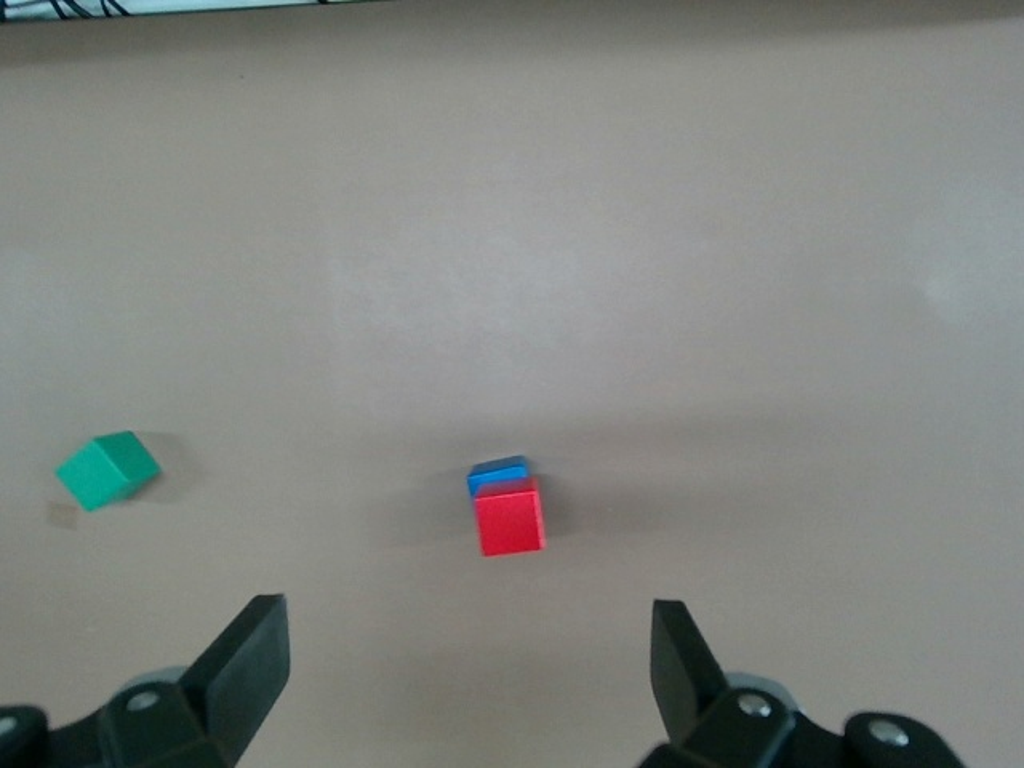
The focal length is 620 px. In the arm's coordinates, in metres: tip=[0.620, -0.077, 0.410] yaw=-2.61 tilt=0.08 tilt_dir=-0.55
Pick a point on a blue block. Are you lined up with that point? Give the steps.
Blue block: pixel (514, 468)
Spot straight below the gripper: (518, 431)
Gap right in the picture ≈ -0.003 m
Gap up in the picture ≈ -0.026 m
Picture right, in the arm's axes = (cos(yaw), sin(yaw)) = (cos(-2.61), sin(-2.61)) = (-0.862, -0.507)
Picture up, in the arm's axes = (-sin(yaw), cos(yaw)) = (0.507, -0.862)
Move = gap right × picture right + gap up × picture up = -0.003 × (-0.862, -0.507) + (-0.026) × (0.507, -0.862) = (-0.011, 0.024) m
New position = tip + move = (0.620, -0.077) + (-0.011, 0.024) = (0.609, -0.053) m
Length of the move = √((-0.011)² + 0.024²) = 0.026 m
Lined up (within 0.02 m)? 0.026 ≥ 0.02, so no
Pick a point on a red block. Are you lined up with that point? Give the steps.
Red block: pixel (509, 519)
Spot straight below the gripper: (518, 431)
Gap right in the picture ≈ -0.005 m
Gap up in the picture ≈ -0.056 m
Picture right, in the arm's axes = (cos(yaw), sin(yaw)) = (cos(-2.61), sin(-2.61)) = (-0.862, -0.507)
Picture up, in the arm's axes = (-sin(yaw), cos(yaw)) = (0.507, -0.862)
Move = gap right × picture right + gap up × picture up = -0.005 × (-0.862, -0.507) + (-0.056) × (0.507, -0.862) = (-0.024, 0.051) m
New position = tip + move = (0.620, -0.077) + (-0.024, 0.051) = (0.596, -0.026) m
Length of the move = √((-0.024)² + 0.051²) = 0.056 m
Lined up (within 0.02 m)? 0.056 ≥ 0.02, so no
